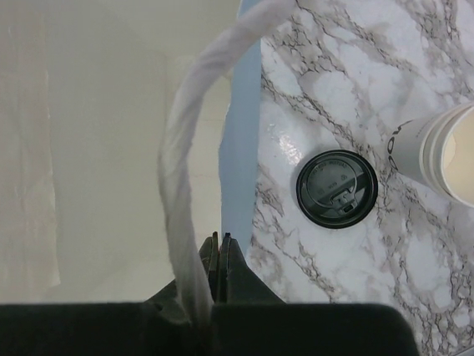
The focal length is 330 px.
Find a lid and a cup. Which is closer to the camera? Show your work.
Lid: at (337, 182), depth ~ 39.2 cm
Cup: at (426, 144), depth ~ 27.8 cm
Comparison: 27.8 < 39.2
Closer: cup
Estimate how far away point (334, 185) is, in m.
0.393
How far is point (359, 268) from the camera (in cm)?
42.5
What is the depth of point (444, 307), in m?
0.434
